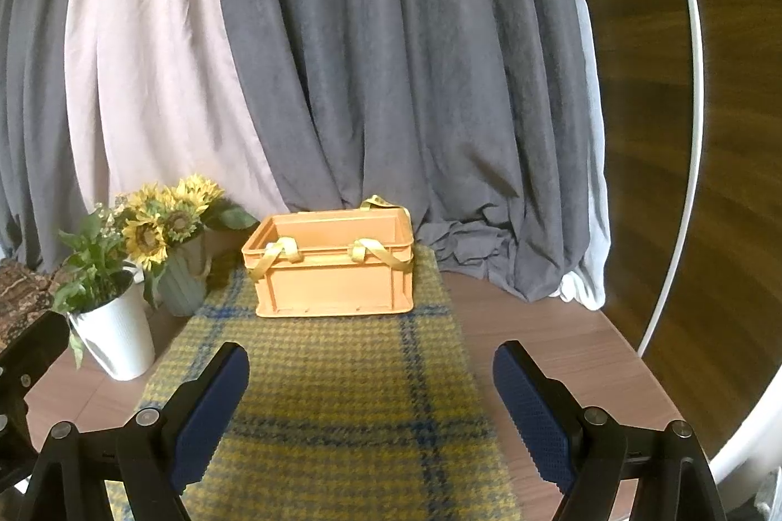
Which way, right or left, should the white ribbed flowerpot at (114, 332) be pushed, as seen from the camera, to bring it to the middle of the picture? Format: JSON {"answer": "right"}
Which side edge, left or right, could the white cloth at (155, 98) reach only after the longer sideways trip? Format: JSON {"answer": "right"}
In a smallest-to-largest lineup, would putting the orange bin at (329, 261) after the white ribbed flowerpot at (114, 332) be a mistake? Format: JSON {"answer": "no"}
